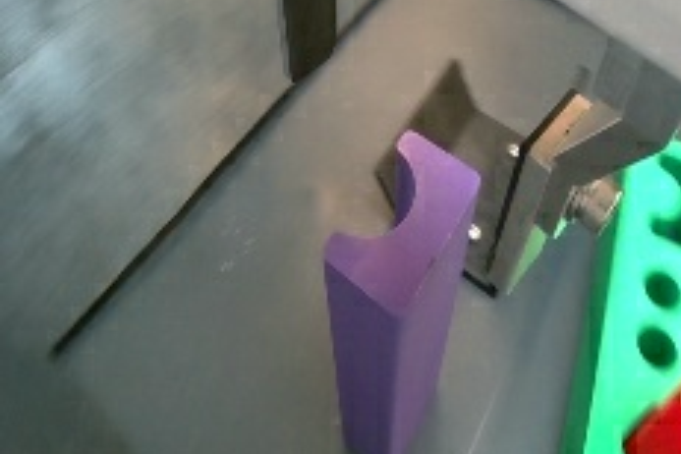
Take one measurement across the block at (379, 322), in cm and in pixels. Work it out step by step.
Physical size ≈ 15.0 cm
Edges: (353, 448), (419, 137)
Apparent size = √((419 − 353)² + (448 − 137)²) = 318 px
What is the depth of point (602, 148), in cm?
9.6
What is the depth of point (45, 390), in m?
0.276
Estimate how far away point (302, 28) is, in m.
0.151
